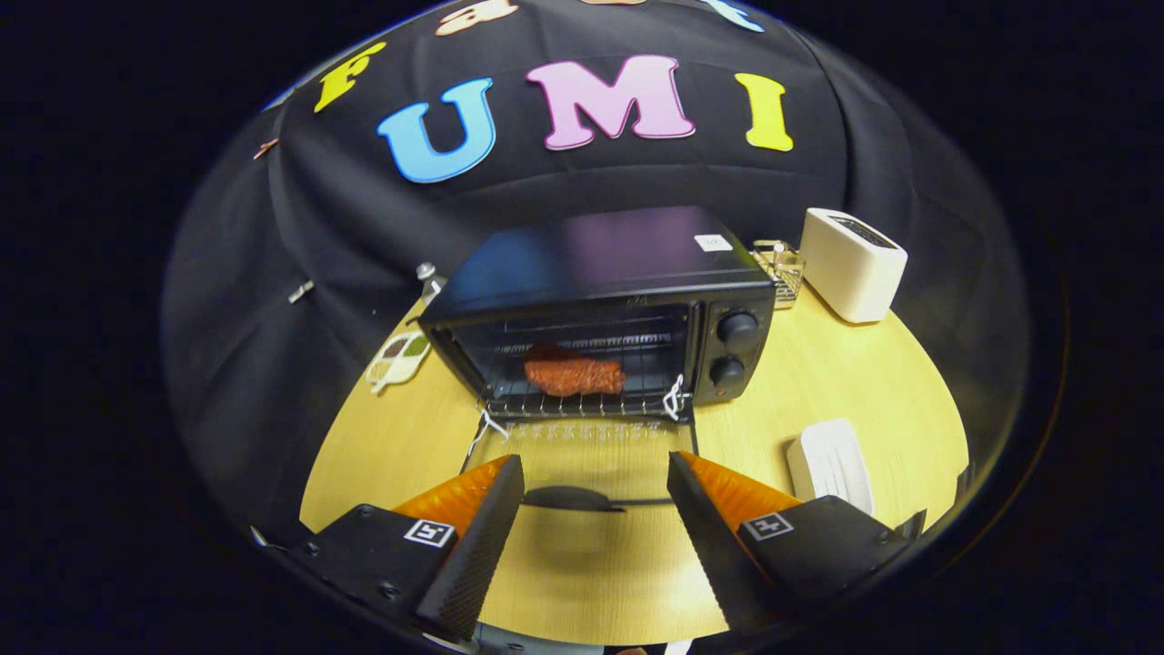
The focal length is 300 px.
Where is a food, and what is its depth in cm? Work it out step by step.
Pixel: (564, 371)
Edge pixels: (524, 362), (622, 389)
Size in the image = √((622 - 524)² + (389 - 362)²) = 102 px
True size ≈ 11.0 cm
Depth = focal length · true size / size in the image = 300 · 11.0 / 102 = 32.4 cm
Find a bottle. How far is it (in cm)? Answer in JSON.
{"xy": [434, 280], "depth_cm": 41.1}
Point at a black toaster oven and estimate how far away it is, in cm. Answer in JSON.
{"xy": [637, 287], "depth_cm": 22.7}
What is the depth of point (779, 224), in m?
0.67
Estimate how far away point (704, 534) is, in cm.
8.1
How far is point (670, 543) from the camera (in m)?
0.21
